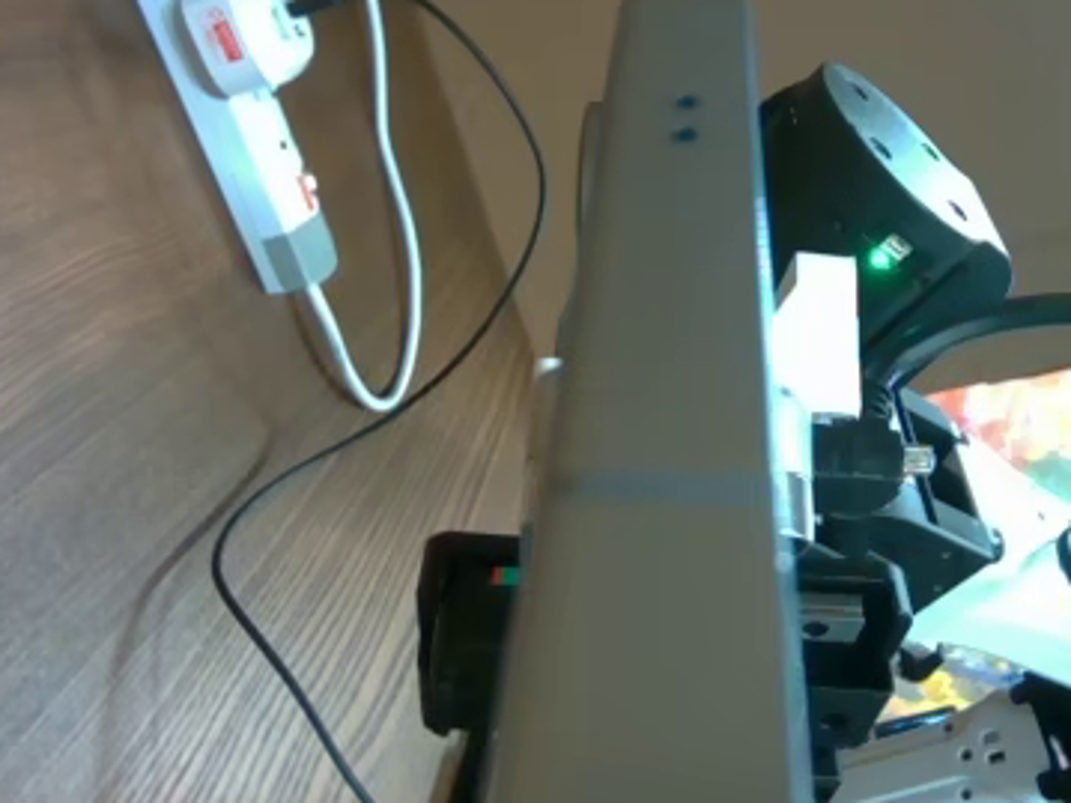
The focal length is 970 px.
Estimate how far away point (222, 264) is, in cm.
46.8
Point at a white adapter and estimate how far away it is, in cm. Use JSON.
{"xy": [237, 52], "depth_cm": 43.5}
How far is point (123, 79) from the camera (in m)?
0.42
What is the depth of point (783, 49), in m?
0.83
